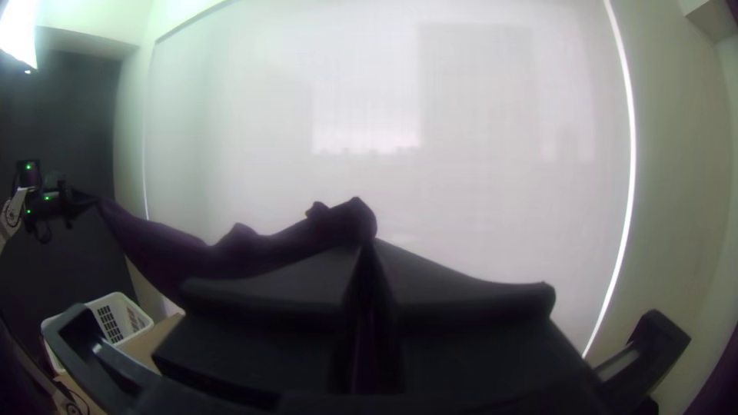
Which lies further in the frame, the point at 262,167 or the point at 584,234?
the point at 262,167

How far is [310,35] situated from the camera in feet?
2.21

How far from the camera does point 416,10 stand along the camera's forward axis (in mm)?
597

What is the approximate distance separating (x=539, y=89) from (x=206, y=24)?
46.54 inches

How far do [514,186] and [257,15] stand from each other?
36.88 inches

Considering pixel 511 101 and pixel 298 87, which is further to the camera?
pixel 298 87

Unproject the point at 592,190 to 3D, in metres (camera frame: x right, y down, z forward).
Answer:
(0.581, 0.036, 0.506)

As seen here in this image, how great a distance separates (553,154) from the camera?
0.54 m

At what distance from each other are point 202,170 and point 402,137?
0.70 m

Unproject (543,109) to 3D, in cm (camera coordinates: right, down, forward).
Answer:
(43.0, -16.5, 53.5)

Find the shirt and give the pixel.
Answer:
(261, 250)

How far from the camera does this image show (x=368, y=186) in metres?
0.66

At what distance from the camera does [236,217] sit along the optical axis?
30.43 inches

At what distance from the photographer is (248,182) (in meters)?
0.75

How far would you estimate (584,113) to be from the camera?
0.50m

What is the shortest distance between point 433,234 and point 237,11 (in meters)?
0.99

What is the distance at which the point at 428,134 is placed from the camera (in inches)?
24.16
